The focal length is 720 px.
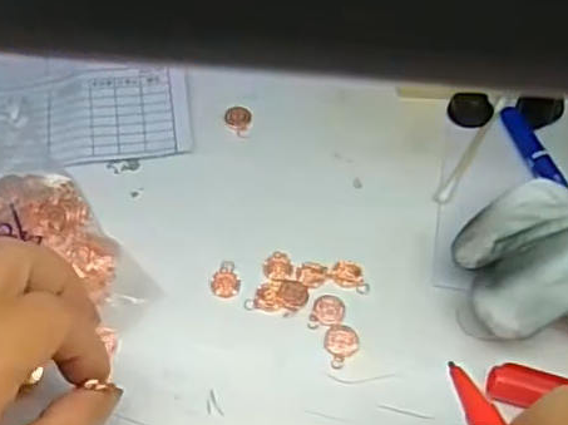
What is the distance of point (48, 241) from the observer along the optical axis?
278 millimetres

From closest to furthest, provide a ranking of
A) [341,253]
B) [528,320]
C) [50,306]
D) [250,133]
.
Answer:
1. [50,306]
2. [528,320]
3. [341,253]
4. [250,133]

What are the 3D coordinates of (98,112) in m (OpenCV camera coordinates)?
(-0.083, -0.045, 0.321)

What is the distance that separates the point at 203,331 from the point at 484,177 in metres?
0.139

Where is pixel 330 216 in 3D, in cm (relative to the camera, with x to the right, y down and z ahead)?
(1.9, 0.2, 31.1)

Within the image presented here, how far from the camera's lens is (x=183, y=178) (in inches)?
12.31

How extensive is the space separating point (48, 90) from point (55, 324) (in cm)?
16.3

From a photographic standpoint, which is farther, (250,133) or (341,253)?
(250,133)

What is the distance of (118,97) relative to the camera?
1.070 ft

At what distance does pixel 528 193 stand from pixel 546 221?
14mm

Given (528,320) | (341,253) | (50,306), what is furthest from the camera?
(341,253)

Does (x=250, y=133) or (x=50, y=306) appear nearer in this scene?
(x=50, y=306)

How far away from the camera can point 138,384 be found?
257 mm

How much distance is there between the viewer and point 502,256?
0.896 feet

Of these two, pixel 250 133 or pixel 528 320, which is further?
pixel 250 133

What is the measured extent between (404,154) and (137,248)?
0.415 feet

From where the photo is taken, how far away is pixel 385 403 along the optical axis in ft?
0.867

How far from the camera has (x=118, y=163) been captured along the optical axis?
31.2cm

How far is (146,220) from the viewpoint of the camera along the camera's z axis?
0.297 meters

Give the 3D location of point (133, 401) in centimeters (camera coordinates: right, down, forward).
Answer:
(-5.4, 6.8, 25.4)

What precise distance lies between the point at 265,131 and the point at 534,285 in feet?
0.436

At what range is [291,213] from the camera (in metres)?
0.310

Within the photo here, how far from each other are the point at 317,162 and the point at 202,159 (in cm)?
5.1
